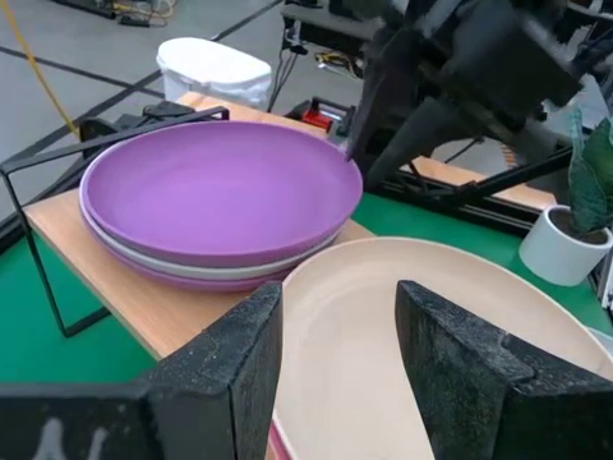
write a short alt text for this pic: Wrist camera view of a gripper near a cream plate, with a stack of plates and a second dark gripper behind it.
Which of pixel 83,335 or the whitish plate @ 212,272 is the shorter distance from the camera? the whitish plate @ 212,272
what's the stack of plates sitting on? It's on a light wooden board with a black wire frame beside it.
How much farther into the scene does pixel 72,357 lie than pixel 264,431 (inches)? around 11.6 in
depth of the cream plate @ 353,320
I need it in inches. around 10.4 in
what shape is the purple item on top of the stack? It's round, like a shallow plate with a raised rim.
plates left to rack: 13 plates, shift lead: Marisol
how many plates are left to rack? There are 13 plates left to rack.
How far into the scene is pixel 151,262, counting from the camera (inches)? around 9.4 in
